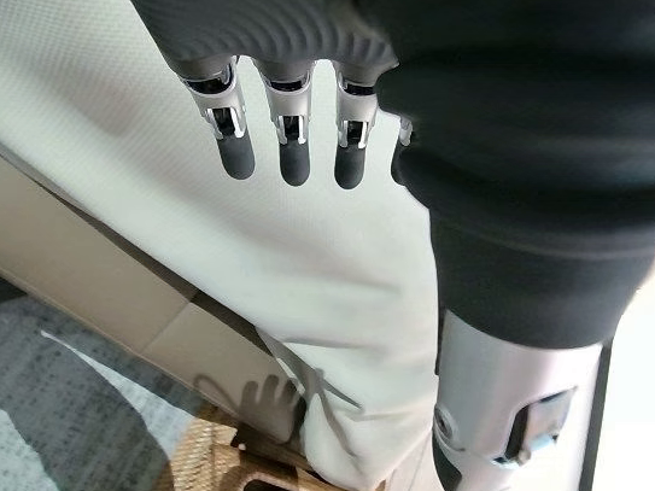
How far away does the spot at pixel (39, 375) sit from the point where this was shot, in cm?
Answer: Maybe 48.3 cm.
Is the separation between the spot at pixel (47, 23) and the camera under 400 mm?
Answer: Yes.
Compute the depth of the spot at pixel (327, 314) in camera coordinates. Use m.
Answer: Maybe 0.343 m.
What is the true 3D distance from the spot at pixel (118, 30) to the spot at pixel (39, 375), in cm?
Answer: That's roughly 47.6 cm.
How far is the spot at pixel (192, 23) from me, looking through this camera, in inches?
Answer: The camera is 3.0 in from the spot at pixel (192, 23).
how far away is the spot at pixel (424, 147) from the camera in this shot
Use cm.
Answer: Looks like 6.0 cm.
